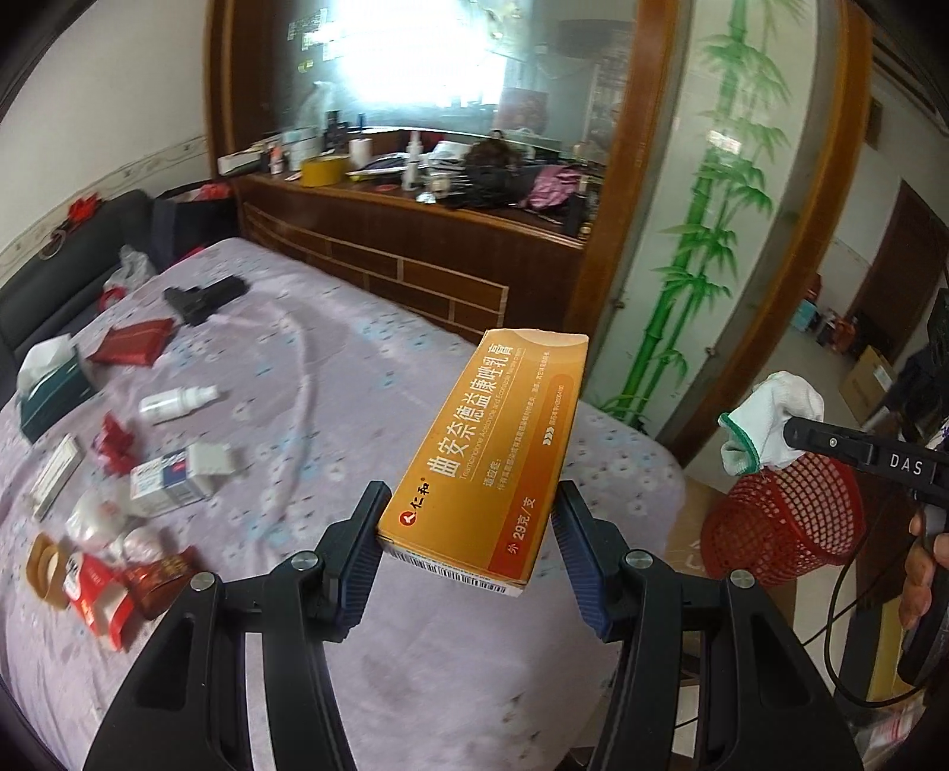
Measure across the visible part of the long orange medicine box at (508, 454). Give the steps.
Actual size ≈ 4.3 cm
Edges: (429, 430), (561, 471)
Size in pixels = √((561 - 429)² + (471 - 430)²) = 138 px
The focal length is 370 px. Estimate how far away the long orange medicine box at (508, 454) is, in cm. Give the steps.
Depth = focal length × actual size / size in pixels = 370 × 4.3 / 138 = 11.5 cm
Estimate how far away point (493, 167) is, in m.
0.461
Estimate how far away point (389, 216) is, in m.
0.559
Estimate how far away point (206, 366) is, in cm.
34.8
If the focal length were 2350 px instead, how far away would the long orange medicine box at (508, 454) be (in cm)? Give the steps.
Depth = focal length × actual size / size in pixels = 2350 × 4.3 / 138 = 73.2 cm
